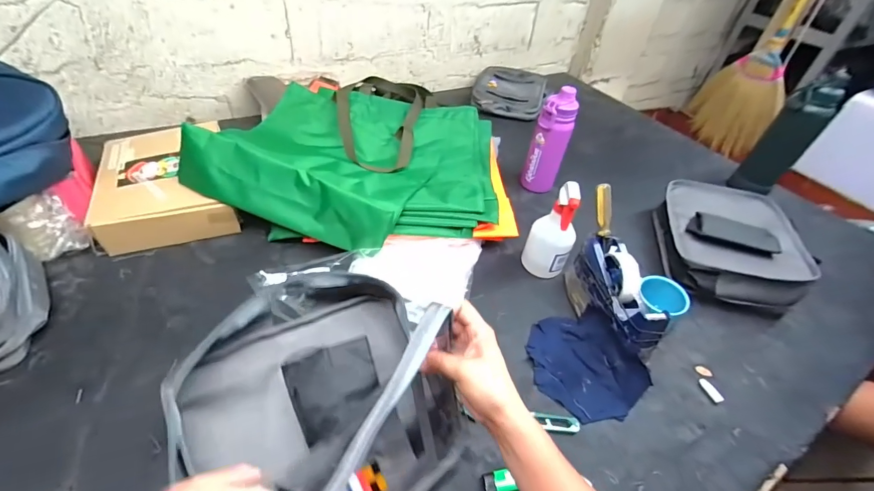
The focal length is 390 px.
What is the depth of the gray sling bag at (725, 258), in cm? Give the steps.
Edges: (653, 228), (819, 267)
Real size ≈ 34.6 cm
Size in the image = √((819 - 653)² + (267 - 228)²) = 171 px
Distance = focal length · real size / size in the image = 390 · 34.6 / 171 = 78.9 cm
